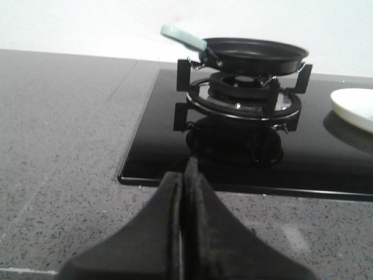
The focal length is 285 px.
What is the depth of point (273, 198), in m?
0.242
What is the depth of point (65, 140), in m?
0.305
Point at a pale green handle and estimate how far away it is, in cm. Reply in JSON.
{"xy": [181, 35], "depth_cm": 31.5}
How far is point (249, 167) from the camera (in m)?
0.277
